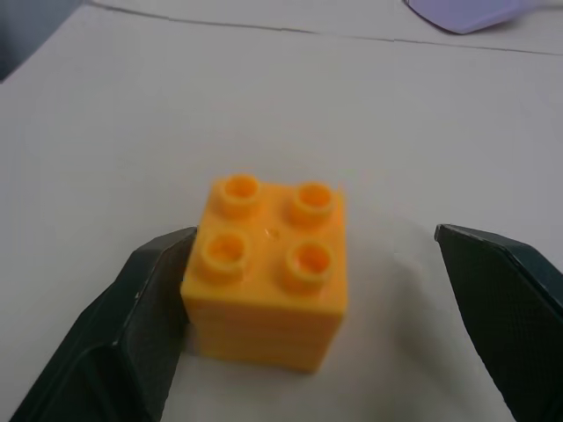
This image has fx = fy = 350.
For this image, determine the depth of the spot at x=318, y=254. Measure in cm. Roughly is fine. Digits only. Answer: 7
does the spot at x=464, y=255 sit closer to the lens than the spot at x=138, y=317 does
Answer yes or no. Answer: no
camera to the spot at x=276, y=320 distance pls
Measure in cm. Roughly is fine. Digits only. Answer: 7
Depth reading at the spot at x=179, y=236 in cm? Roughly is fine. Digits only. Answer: 9
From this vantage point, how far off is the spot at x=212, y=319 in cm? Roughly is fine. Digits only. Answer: 7
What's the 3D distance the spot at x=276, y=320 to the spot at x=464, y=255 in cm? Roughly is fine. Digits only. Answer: 5
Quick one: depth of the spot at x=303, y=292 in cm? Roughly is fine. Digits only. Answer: 7
